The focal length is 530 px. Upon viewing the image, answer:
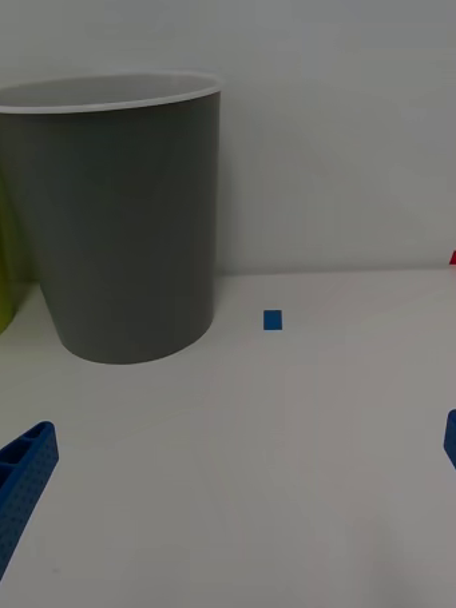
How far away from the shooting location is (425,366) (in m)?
0.458

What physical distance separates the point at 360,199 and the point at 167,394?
0.309 m

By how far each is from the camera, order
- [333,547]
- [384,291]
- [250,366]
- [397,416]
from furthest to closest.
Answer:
1. [384,291]
2. [250,366]
3. [397,416]
4. [333,547]

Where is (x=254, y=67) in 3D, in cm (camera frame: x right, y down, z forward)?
(2.7, -23.6, 51.4)

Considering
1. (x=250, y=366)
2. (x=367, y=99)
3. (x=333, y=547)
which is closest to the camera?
(x=333, y=547)

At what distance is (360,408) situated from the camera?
0.416 meters

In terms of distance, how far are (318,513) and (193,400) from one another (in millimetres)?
143

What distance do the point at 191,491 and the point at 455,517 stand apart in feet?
0.554

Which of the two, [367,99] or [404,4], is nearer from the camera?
[404,4]

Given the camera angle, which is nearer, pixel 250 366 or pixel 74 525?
pixel 74 525

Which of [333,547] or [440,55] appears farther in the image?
[440,55]

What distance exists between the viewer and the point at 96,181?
1.244ft

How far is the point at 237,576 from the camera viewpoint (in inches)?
11.92

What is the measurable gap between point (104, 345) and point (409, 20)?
42.0 cm

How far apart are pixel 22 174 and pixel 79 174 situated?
46 mm

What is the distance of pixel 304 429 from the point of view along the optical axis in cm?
40.0

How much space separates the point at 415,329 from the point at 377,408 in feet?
0.417

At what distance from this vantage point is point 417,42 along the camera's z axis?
0.495 metres

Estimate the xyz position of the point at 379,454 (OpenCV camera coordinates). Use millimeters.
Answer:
(108, 107, 374)

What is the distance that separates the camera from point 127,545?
0.324 metres

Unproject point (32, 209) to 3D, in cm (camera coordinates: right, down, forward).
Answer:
(-14.9, -7.3, 40.5)

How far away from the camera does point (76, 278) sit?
0.434 m

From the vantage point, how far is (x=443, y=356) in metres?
0.470
